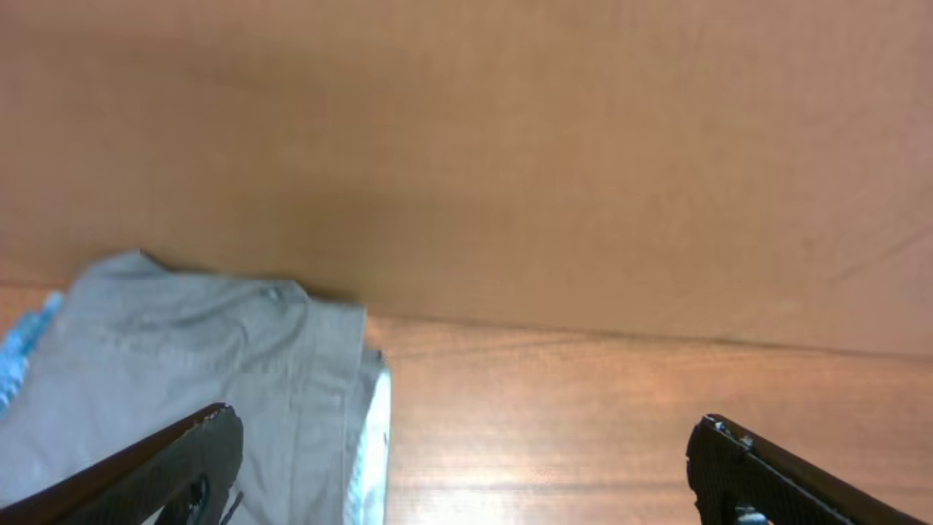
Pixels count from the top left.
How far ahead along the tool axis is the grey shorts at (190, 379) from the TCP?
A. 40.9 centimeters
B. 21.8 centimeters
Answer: B
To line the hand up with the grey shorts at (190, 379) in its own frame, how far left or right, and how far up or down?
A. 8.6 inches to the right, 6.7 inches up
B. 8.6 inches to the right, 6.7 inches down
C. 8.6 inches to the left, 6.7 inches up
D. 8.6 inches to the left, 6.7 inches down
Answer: D
